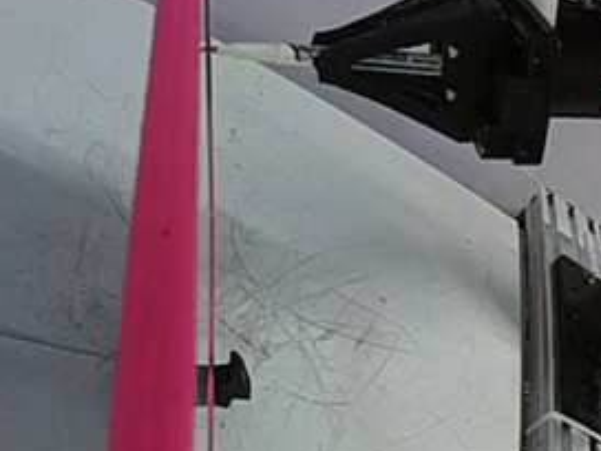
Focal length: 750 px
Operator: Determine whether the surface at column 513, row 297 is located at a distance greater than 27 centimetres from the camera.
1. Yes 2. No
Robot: 1.
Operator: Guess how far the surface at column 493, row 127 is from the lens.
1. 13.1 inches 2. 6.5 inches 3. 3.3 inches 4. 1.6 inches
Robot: 1.
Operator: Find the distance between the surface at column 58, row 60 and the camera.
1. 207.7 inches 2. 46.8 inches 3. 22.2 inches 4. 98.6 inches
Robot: 3.
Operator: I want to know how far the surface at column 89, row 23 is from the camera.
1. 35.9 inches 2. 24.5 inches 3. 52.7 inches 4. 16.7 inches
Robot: 2.
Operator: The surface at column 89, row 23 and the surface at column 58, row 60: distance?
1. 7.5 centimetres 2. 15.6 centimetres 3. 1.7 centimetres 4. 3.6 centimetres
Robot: 1.
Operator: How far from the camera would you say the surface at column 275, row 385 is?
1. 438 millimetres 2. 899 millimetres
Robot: 1.
